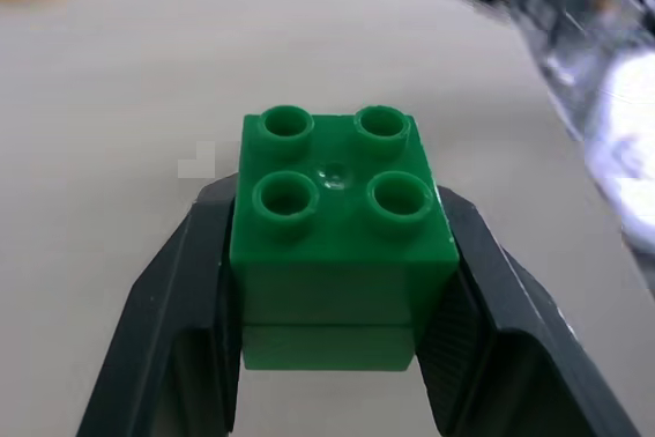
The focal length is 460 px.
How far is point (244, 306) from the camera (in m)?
0.072
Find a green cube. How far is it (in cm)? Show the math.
Pixel: (343, 239)
Edge pixels: (236, 209), (449, 227)
Span in the image = sqrt((449 - 236)^2 + (227 - 209)^2) = 214 px
Real span ≈ 3.2 cm
Distance from the camera = focal length * real span / span in the image = 460 * 3.2 / 214 = 6.9 cm
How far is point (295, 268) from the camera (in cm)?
6.5
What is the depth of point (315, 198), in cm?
6.7
